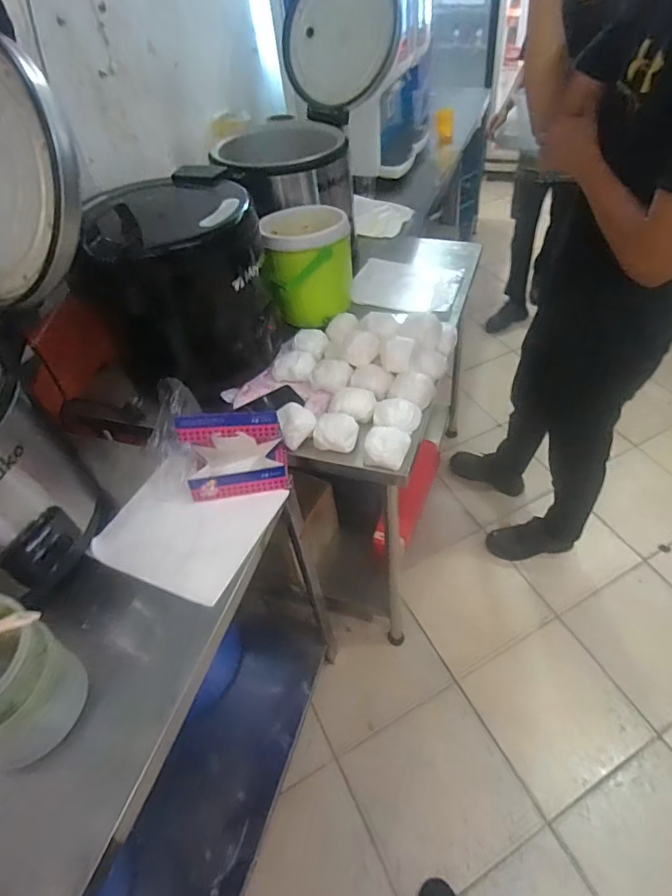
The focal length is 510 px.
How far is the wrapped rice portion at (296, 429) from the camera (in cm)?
103.3
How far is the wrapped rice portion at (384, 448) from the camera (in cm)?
99.6
